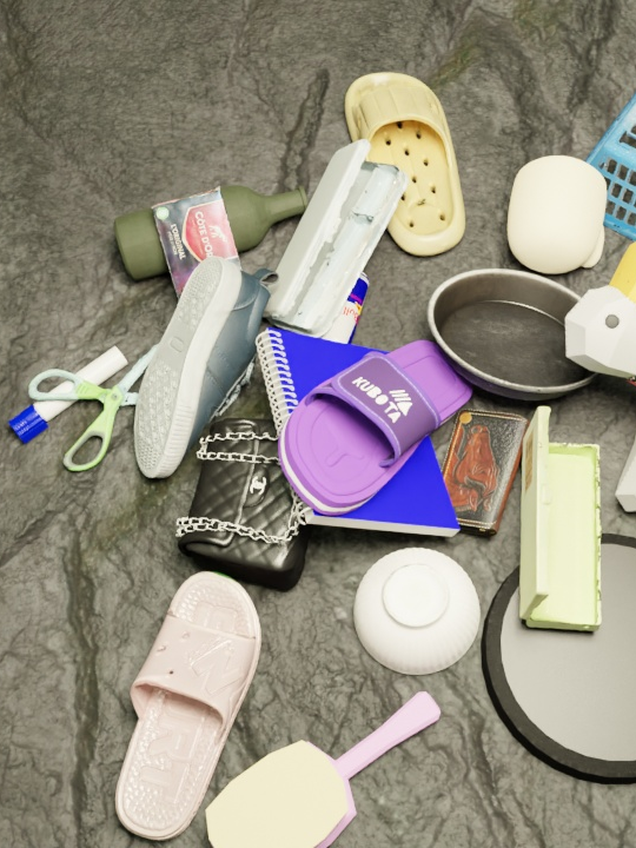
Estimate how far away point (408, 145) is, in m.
1.157
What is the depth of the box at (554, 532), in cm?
97.5
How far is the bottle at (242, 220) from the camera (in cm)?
116.9
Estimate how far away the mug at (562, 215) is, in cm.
113.6
